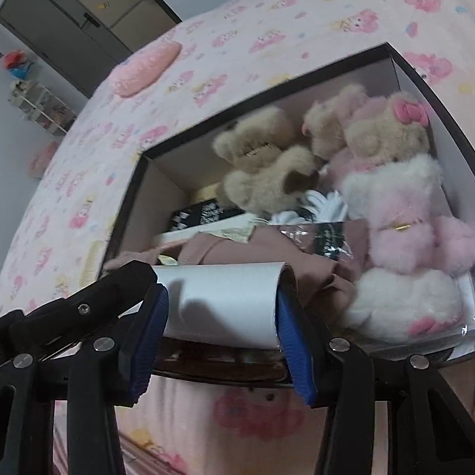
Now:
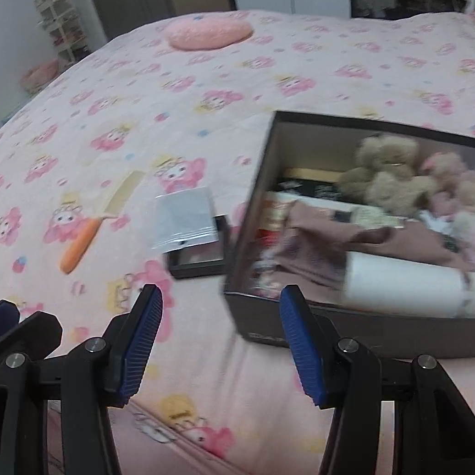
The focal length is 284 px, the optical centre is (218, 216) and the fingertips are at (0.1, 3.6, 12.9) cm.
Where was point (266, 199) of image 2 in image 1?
[152, 244]
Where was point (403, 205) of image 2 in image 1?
[270, 201]
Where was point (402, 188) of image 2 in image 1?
[259, 181]
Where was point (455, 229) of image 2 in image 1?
[350, 206]
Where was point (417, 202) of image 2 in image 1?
[291, 187]
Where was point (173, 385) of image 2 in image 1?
[134, 422]
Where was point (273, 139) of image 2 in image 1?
[146, 179]
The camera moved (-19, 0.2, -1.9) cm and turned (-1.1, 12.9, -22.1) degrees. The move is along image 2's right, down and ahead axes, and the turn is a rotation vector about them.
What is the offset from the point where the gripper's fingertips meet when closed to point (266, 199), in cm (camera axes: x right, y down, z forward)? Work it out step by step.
Same point in image 1: (152, 244)
Lens distortion: small
With the camera's turn undone = (152, 244) rotated by (1.1, -12.9, 22.1) degrees = (76, 199)
Shift in x = 76 - 266 = -190 px
Pixels from centre = 76 - 218 = -142 px
Depth = (focal length * move right - pixels from centre * move ahead) / shift = (284 * (-19) - (-142) * (-1.9)) / (-190) = (-5396 - 269.8) / (-190) = -5665.8 / (-190) = 29.8 cm
Right of the camera = (x - centre x) * depth / focal length = (266 - 218) * 29.8 / 284 = 5.0 cm
Down from the camera = (y - centre y) * depth / focal length = (199 - 216) * 29.8 / 284 = -1.8 cm
Offset = (right, down, depth) - fingertips = (5.0, -1.8, 29.8) - (0.1, 3.6, 12.9) = (4.9, -5.4, 16.9) cm
Between the fingers? no
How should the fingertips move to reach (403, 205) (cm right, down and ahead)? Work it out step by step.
Same point in image 1: (270, 201)
Lens distortion: too large to triangulate
Depth ≈ 24.0 cm
Right of the camera ≈ 18.4 cm
Down from the camera ≈ -1.1 cm
Offset = (right, down, depth) - fingertips = (18.4, -1.1, 24.0) - (0.1, 3.6, 12.9) = (18.3, -4.7, 11.1) cm
Between the fingers? no
